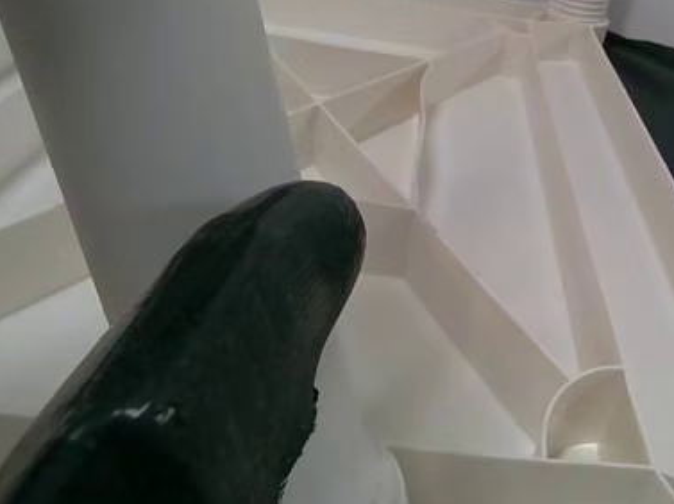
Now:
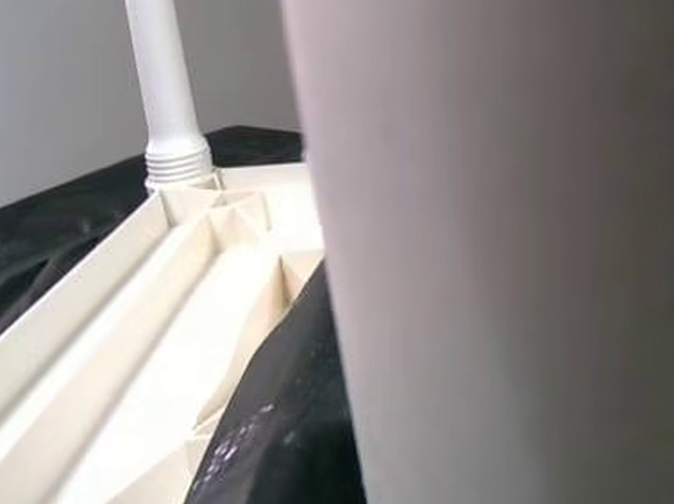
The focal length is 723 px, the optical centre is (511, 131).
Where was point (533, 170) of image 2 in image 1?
out of view
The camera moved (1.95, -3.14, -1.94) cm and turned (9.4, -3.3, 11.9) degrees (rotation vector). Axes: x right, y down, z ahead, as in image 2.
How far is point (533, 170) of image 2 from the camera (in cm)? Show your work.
In image 1: out of view, so can't triangulate
Depth by eye ≈ 4.6 cm
